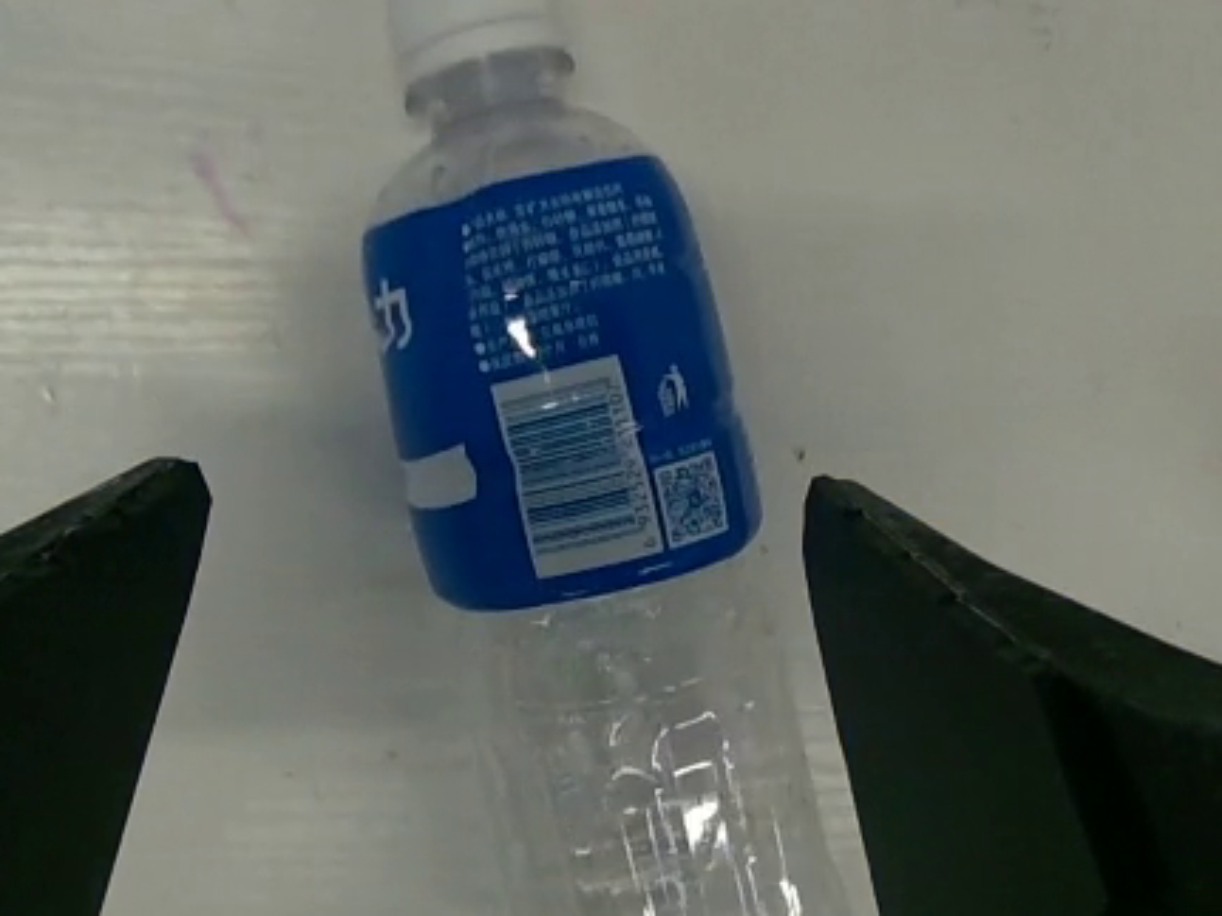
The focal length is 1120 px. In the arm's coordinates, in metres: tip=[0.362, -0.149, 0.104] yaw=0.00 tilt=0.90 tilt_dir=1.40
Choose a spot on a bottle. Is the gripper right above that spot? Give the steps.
Bottle: pixel (545, 316)
Spot straight below the gripper: (463, 473)
Offset right in the image ~ 0.012 m
Offset up in the image ~ 0.025 m
Image right, in the arm's axes = (cos(yaw), sin(yaw)) = (cos(0.00), sin(0.00)) = (1.000, 0.000)
Image up, in the arm's axes = (-sin(yaw), cos(yaw)) = (0.000, 1.000)
Move = offset right * image right + offset up * image up = 0.012 * (1.000, 0.000) + 0.025 * (0.000, 1.000) = (0.012, 0.025) m
Goal = tip + move = (0.362, -0.149) + (0.012, 0.025) = (0.374, -0.124) m
Length of the move = sqrt(0.012**2 + 0.025**2) = 0.028 m
Lined up (within 0.02 m)? 0.028 >= 0.02, so no
